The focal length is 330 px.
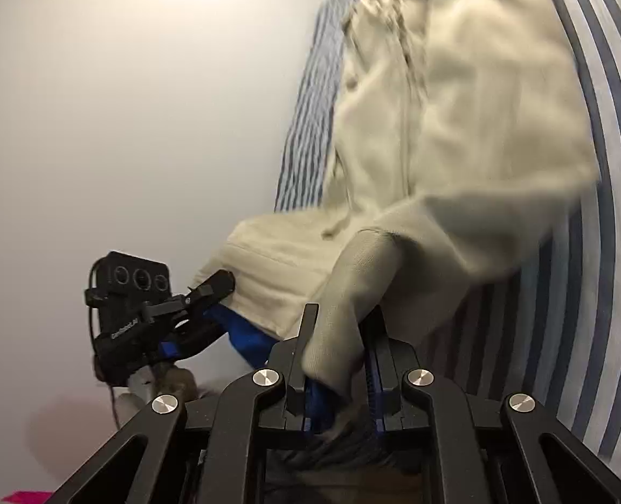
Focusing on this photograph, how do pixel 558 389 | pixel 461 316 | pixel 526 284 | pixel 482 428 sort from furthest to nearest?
pixel 461 316 → pixel 526 284 → pixel 558 389 → pixel 482 428

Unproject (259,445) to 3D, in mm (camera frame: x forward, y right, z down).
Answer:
(66, -12, 44)

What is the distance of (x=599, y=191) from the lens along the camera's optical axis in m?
0.128

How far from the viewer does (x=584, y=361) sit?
0.123 metres

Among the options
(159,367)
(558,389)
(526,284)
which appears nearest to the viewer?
(558,389)

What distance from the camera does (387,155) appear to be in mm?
283

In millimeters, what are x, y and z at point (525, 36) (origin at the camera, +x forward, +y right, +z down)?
(155, 143, -145)

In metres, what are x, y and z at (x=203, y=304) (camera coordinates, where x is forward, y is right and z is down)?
(0.247, -0.083, 0.041)

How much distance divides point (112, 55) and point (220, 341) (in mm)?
555

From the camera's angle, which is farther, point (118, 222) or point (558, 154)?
point (118, 222)

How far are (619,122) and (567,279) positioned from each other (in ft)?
0.318

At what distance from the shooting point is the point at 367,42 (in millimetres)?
346

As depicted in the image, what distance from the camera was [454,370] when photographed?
0.201m

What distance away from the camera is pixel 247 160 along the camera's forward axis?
57.1cm

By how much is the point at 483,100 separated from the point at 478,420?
0.686 feet

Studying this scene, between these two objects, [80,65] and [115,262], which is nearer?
[115,262]

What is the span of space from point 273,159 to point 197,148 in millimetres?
141

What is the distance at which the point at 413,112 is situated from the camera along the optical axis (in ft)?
0.854

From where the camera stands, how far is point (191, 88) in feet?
1.701

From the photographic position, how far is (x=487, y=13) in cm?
18.2

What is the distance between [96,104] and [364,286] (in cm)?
57.5

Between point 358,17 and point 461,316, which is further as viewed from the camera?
point 358,17

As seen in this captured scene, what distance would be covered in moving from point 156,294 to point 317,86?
418 millimetres
